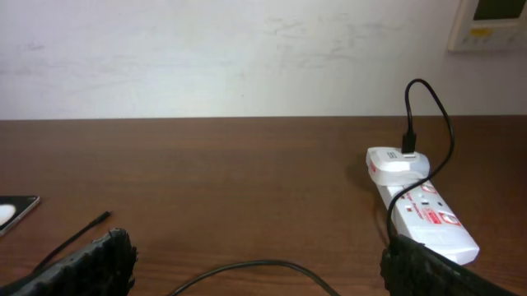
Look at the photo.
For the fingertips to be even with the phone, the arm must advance 0.23 m.
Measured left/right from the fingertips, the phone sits 0.35 m to the left.
